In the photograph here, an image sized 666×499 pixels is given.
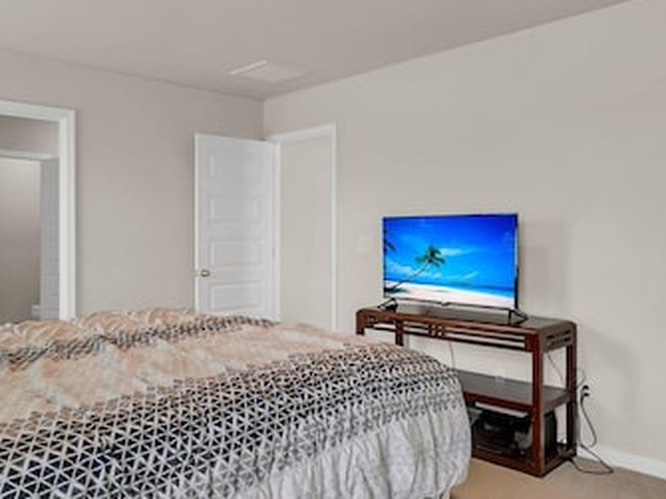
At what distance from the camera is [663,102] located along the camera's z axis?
320 centimetres

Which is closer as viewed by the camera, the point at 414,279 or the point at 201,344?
the point at 201,344

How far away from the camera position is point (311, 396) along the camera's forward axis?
156 centimetres

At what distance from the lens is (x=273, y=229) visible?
18.1 ft

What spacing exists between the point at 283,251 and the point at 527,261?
254 cm

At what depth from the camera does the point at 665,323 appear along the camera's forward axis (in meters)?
3.24

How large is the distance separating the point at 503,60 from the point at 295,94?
2.07 metres

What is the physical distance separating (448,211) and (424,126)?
68 centimetres

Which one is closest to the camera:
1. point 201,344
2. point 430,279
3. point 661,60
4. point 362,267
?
point 201,344

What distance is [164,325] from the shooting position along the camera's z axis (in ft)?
7.63

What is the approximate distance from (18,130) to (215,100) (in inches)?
85.8

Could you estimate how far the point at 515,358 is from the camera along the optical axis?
12.5 ft

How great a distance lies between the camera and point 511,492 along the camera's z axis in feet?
9.98

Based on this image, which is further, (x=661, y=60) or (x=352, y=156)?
(x=352, y=156)

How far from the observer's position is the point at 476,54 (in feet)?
13.0

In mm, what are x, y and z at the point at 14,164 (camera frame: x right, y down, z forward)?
(-3577, -965, 6227)

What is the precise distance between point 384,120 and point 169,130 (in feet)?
5.95

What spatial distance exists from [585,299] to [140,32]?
10.5 feet

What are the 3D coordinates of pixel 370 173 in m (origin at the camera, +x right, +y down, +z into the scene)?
(0.29, -0.61, 4.64)

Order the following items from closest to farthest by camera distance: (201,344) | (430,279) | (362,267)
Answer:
1. (201,344)
2. (430,279)
3. (362,267)

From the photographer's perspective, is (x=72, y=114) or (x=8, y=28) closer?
(x=8, y=28)

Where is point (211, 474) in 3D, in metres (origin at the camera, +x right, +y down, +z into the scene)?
(-0.26, 0.48, 1.25)

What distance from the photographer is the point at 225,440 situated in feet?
4.30
